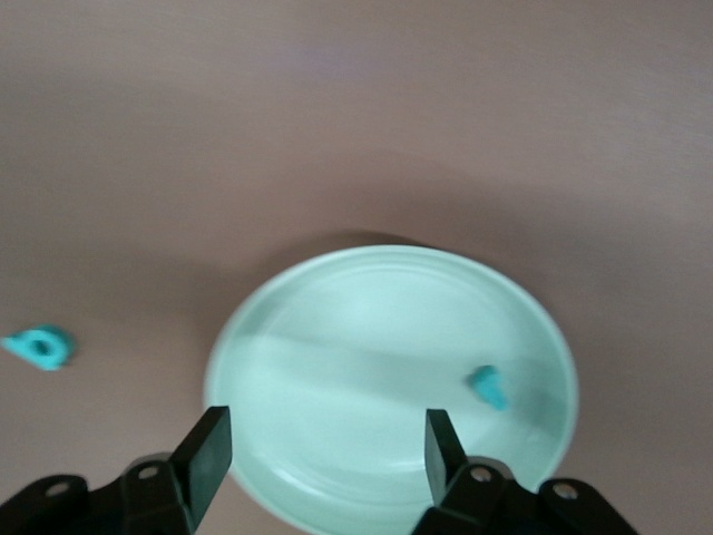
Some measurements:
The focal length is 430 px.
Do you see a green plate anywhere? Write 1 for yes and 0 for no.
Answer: 1
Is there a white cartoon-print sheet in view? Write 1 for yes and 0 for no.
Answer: 0
